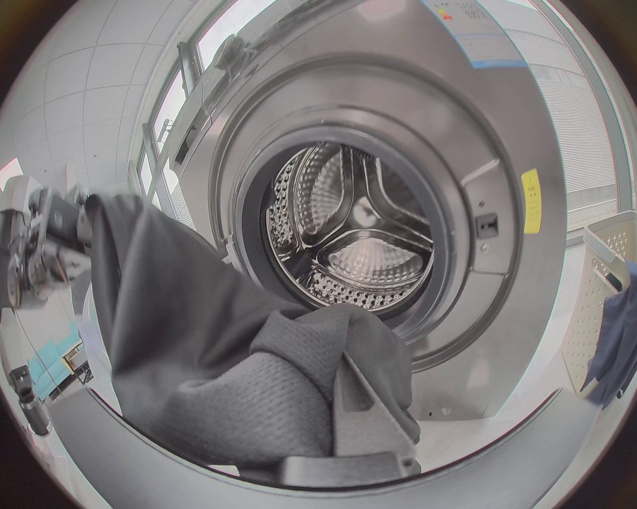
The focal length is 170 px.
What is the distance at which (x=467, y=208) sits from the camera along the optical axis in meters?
0.125

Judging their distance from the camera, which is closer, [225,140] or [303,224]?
[225,140]

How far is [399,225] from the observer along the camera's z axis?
0.427m

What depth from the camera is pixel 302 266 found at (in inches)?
20.76

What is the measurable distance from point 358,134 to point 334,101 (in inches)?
1.81

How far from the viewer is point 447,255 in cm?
14.7

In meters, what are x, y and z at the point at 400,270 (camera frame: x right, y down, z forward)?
(0.238, 0.048, 0.474)

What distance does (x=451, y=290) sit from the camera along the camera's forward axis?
15.7 centimetres

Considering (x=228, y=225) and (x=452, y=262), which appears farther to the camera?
(x=228, y=225)

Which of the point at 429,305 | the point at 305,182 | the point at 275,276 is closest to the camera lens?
the point at 429,305

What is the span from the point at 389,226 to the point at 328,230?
18.6 centimetres

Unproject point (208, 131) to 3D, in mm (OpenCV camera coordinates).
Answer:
(-181, -201, 214)

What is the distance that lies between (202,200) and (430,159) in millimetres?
376

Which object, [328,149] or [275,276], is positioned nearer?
[275,276]

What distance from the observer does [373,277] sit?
1.678 feet

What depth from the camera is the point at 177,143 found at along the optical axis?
256mm

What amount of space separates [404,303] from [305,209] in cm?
42.3

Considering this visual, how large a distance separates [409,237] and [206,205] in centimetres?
48.7

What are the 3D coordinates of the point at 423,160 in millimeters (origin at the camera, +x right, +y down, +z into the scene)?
(94, -84, 129)

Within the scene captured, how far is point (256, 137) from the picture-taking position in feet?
0.641

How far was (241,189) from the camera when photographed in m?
0.235

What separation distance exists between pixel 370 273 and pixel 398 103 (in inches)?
17.95

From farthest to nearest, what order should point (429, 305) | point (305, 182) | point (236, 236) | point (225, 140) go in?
point (305, 182) → point (236, 236) → point (225, 140) → point (429, 305)
